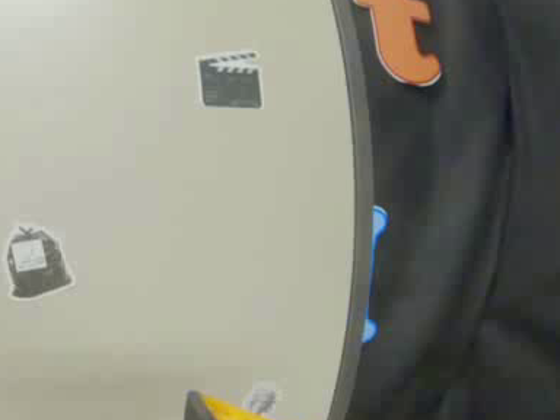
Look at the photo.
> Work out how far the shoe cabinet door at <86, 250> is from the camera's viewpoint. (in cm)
Approx. 25.8 centimetres
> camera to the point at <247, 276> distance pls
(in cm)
Approx. 30.2 centimetres
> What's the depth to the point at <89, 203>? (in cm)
Approx. 25.9 centimetres
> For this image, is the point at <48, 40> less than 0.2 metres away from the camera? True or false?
False
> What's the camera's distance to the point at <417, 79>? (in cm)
Approx. 107.0 centimetres
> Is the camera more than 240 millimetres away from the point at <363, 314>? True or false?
True
